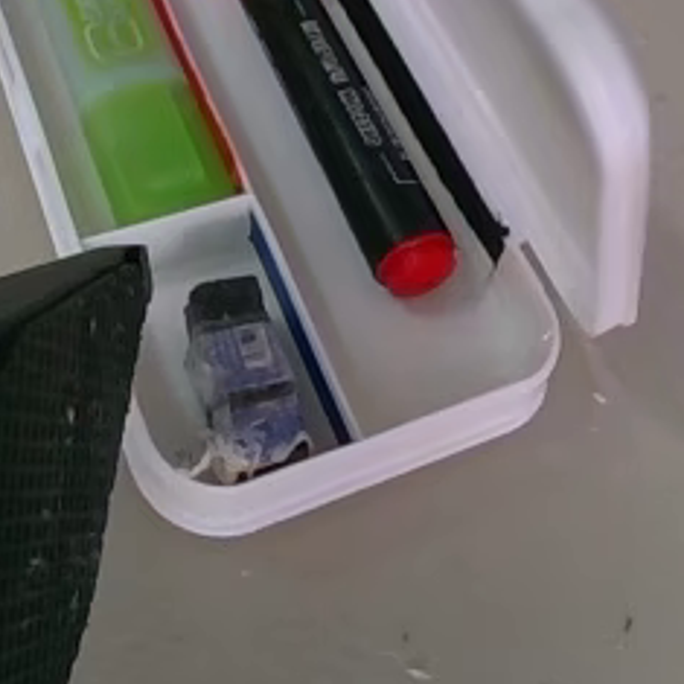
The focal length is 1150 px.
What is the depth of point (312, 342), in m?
0.215
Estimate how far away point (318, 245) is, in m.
0.247
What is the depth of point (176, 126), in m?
0.243
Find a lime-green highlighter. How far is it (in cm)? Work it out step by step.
Position in the image: (149, 138)
Endpoints: (58, 66), (162, 29)
Size in the image = √((162 − 58)² + (66 − 29)²) = 110 px
Real size ≈ 2.4 cm
Distance from the camera = focal length × real size ÷ size in the image = 1150 × 2.4 ÷ 110 = 25.1 cm
